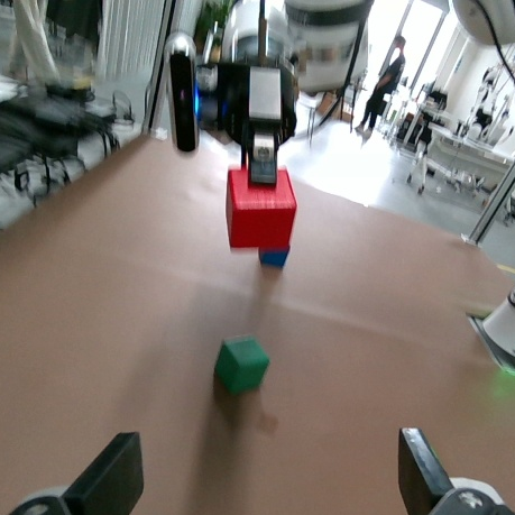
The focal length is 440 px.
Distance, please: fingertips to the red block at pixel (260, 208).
19.8 centimeters.
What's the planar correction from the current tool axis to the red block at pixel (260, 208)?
Left by 1.9 centimeters, then up by 9.7 centimeters.
